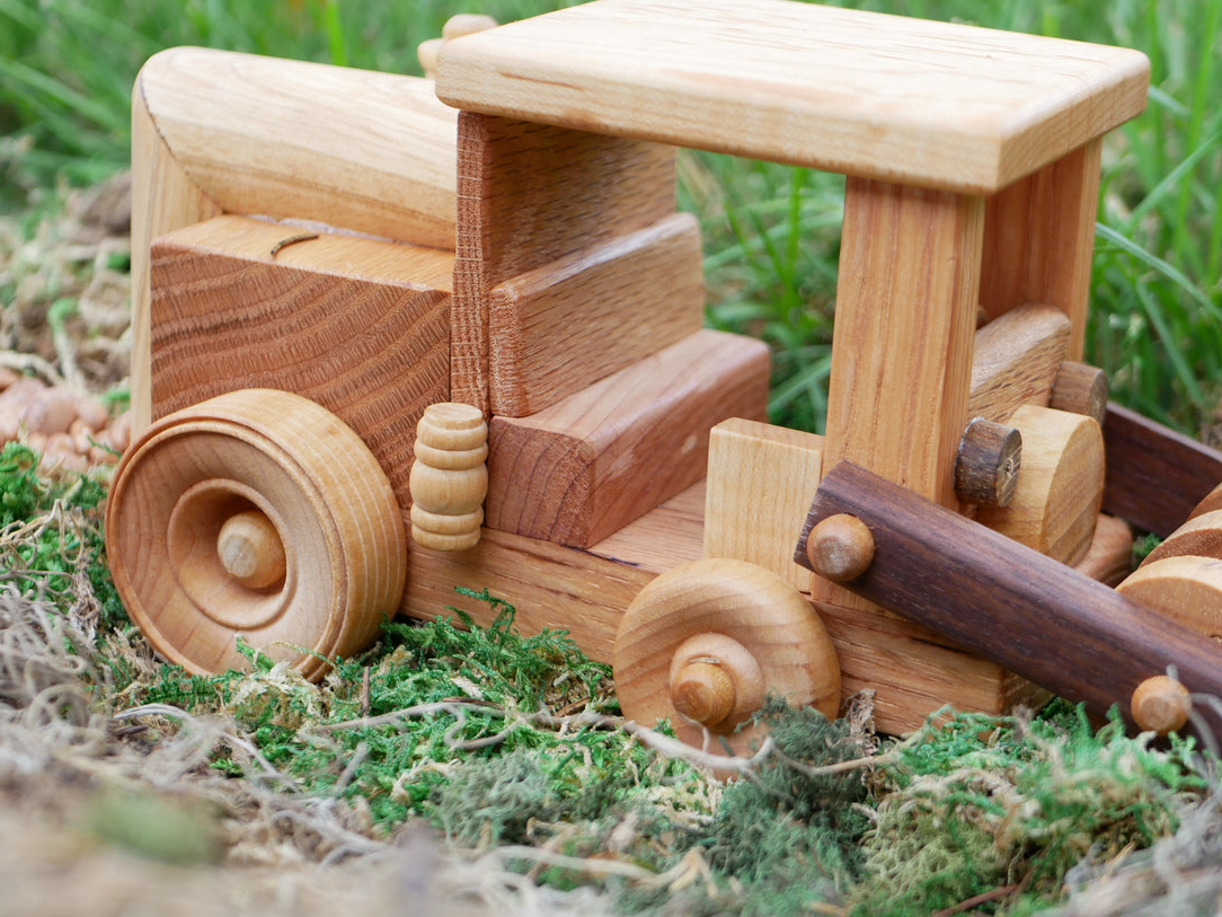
max dimension of the wooden dowel pin near x=450, y=477 (metres) = 0.03
the wooden wheel near x=254, y=532 real width (metres) = 0.06
Euclidean distance the wooden dowel pin near x=450, y=477 to the wooden wheel near x=254, y=532 (metres) = 0.05
